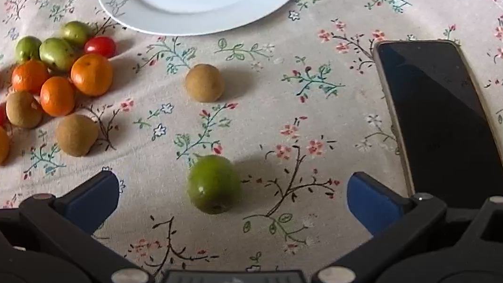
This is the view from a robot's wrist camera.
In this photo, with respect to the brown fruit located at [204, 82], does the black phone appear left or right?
Right

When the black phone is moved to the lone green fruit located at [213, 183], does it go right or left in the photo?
Left

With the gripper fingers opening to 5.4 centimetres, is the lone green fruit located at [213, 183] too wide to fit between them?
No

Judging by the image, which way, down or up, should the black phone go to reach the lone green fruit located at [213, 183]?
Down

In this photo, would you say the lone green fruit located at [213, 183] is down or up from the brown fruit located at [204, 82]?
Down

